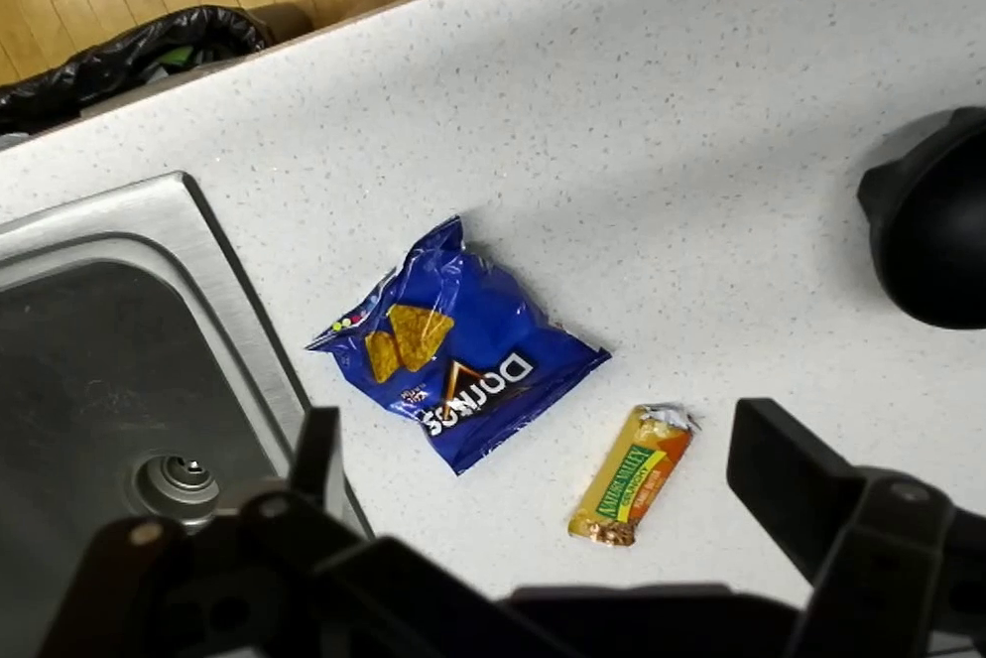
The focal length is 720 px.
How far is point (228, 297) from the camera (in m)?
0.475
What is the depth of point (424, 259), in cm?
42.9
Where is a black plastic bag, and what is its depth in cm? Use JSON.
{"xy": [95, 78], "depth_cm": 81.3}
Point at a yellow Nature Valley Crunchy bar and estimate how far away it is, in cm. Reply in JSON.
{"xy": [632, 475], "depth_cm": 50.6}
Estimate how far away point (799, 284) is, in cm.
45.4
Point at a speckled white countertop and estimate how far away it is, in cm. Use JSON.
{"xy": [730, 128], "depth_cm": 40.7}
